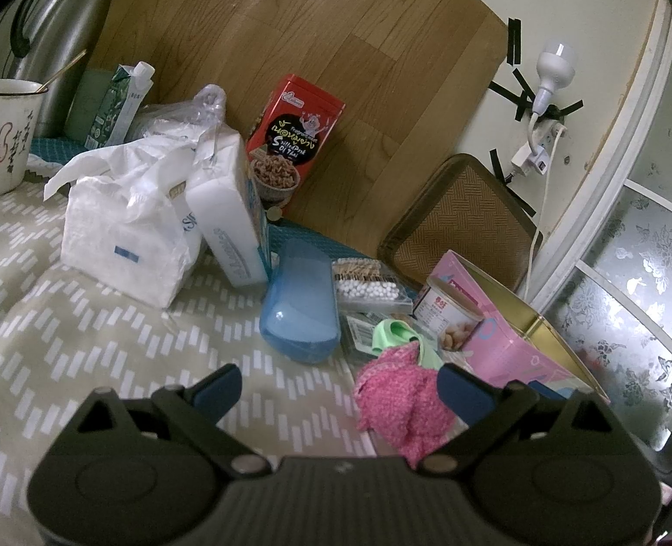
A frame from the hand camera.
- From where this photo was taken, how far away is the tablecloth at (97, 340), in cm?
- 12.3 cm
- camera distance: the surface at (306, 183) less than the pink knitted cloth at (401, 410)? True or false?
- False
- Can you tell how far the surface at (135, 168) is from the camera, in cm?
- 14.4 cm
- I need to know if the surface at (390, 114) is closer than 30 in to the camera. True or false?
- True
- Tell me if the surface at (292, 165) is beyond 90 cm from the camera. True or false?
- False
